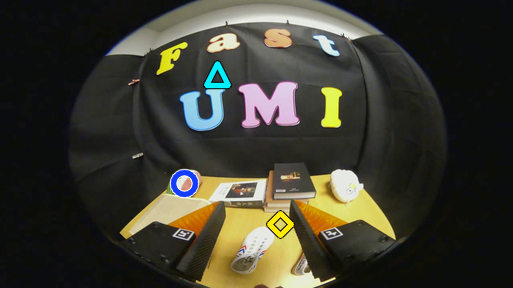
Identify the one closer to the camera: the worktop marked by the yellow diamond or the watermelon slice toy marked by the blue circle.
The worktop sits closer.
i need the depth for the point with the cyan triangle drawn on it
That's 0.676 metres.
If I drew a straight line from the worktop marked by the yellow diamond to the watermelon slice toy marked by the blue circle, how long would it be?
About 0.505 metres.
